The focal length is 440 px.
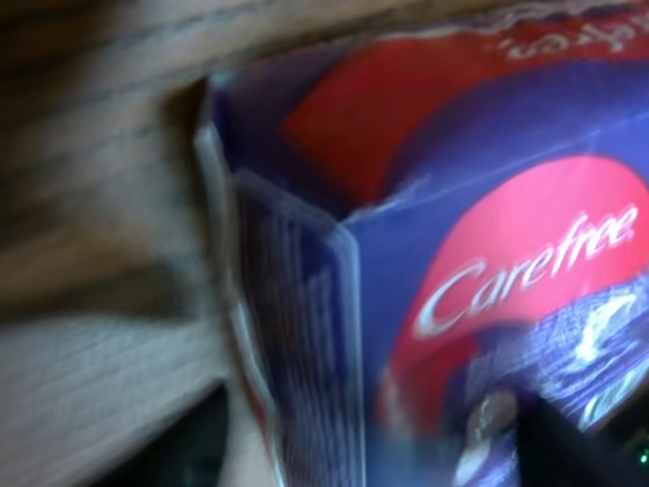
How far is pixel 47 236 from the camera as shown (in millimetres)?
83

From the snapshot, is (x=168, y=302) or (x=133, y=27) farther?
(x=168, y=302)

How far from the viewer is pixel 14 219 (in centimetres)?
7.9

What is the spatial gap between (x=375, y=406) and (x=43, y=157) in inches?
2.63

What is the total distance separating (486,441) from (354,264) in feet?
0.170

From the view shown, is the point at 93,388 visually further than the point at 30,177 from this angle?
Yes

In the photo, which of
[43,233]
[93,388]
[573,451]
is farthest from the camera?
[93,388]

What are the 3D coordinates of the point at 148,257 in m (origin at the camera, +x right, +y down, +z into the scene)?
(-0.036, 0.003, 0.094)

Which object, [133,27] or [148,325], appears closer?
[133,27]

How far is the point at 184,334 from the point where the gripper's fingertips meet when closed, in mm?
45

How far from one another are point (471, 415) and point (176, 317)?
6.8 cm

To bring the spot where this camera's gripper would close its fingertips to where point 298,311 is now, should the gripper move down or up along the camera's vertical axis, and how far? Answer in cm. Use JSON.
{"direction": "up", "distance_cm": 2.5}

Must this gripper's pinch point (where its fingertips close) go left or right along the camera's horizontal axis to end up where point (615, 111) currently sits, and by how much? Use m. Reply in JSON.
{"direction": "right", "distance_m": 0.032}

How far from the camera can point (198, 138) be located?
0.085 meters

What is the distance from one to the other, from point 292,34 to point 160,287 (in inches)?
2.34

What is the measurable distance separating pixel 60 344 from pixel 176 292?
24 mm

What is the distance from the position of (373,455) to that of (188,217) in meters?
0.059

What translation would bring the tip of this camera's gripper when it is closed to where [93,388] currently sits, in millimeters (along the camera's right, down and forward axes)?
(-60, -1, 9)

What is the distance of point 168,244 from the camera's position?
0.095 meters

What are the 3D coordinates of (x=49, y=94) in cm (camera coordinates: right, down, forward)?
(-4.3, -2.3, 7.3)

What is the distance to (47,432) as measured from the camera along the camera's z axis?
4.07 inches

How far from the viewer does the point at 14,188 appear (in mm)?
77

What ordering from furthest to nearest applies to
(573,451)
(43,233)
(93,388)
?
(93,388) > (43,233) > (573,451)

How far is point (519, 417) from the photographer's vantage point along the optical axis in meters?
0.073

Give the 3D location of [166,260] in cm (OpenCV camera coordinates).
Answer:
(-3.3, 0.4, 9.6)

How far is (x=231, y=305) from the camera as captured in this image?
111mm

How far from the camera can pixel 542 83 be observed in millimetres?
59
